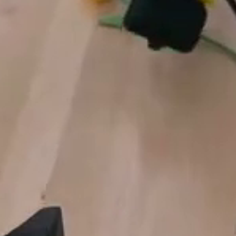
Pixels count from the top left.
Prompt: What's the depth to pixel 154,135?
Response: It's roughly 471 millimetres from the lens.

Prompt: Estimate the distance between the camera and pixel 231,83.
Response: 498 millimetres.

Prompt: I want to know how far pixel 133,29 is from the camera.
Response: 416 millimetres or so.

